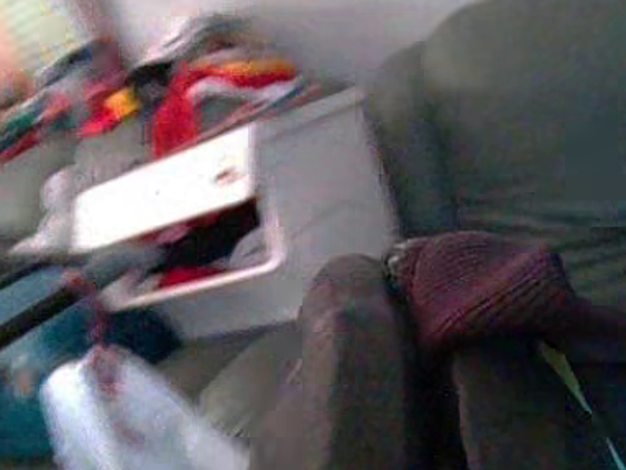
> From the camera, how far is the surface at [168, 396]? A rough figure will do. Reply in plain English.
Seen from the camera, the surface at [168, 396] lies at a depth of 60 centimeters.
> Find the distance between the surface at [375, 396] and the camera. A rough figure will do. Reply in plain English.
The z-distance from the camera to the surface at [375, 396] is 6 centimeters.
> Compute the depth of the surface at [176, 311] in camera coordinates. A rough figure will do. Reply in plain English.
Relative to the camera, the surface at [176, 311] sits at a depth of 97 centimeters.
